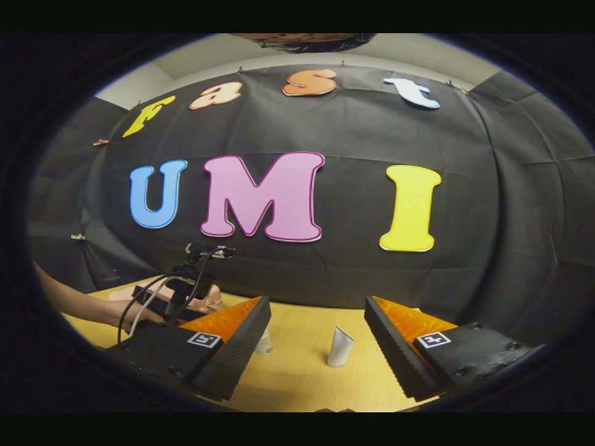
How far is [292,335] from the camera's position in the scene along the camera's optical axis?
0.43 meters

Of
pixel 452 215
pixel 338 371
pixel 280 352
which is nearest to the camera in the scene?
pixel 338 371

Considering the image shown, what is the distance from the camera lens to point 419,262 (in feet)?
1.57

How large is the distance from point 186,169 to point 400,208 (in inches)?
27.72

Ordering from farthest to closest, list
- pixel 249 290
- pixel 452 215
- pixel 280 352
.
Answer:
1. pixel 249 290
2. pixel 452 215
3. pixel 280 352

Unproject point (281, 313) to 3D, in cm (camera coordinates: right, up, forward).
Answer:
(-5.9, -33.2, 54.8)

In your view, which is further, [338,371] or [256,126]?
[256,126]

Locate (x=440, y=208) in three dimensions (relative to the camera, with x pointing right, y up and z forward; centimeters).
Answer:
(42.7, 6.2, 44.0)

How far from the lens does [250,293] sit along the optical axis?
1.948 ft

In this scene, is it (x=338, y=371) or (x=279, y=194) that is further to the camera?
(x=279, y=194)

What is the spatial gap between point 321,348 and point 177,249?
0.63m

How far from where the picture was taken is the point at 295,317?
20.65 inches

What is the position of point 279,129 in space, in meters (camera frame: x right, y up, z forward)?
(-0.060, 0.319, 0.487)

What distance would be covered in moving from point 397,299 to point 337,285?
228 mm

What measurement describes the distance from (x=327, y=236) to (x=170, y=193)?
1.944ft

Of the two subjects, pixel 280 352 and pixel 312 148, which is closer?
pixel 280 352

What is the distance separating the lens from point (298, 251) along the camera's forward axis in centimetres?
53.1

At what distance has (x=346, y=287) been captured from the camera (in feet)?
1.75

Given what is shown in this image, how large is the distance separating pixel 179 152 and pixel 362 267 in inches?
31.69

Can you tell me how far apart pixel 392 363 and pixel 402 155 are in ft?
1.81

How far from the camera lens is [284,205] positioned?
51.0 centimetres

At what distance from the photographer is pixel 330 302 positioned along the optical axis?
555mm

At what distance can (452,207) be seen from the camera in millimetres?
430
